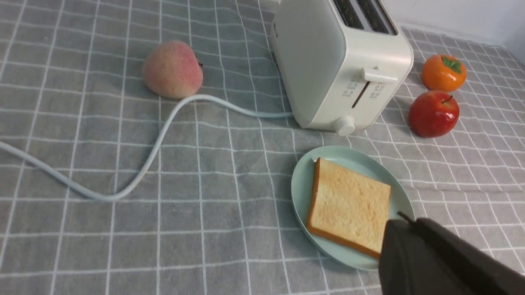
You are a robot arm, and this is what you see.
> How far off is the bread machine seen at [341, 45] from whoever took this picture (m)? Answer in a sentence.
In this image, the depth of the bread machine seen at [341, 45] is roughly 0.442 m.
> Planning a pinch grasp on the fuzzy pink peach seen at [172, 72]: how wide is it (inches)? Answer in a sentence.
The estimated width of the fuzzy pink peach seen at [172, 72] is 2.9 in.
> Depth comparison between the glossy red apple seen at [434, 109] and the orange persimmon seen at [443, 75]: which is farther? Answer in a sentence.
Of the glossy red apple seen at [434, 109] and the orange persimmon seen at [443, 75], the one with the larger depth is the orange persimmon.
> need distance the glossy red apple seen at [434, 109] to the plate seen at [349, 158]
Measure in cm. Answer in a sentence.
Going straight from the glossy red apple seen at [434, 109] to the plate seen at [349, 158] covers 18.0 cm.
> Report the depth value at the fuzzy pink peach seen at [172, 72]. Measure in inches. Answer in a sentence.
The fuzzy pink peach seen at [172, 72] has a depth from the camera of 18.5 in.
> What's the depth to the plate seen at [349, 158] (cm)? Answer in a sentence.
The plate seen at [349, 158] lies at roughly 53.4 cm from the camera.
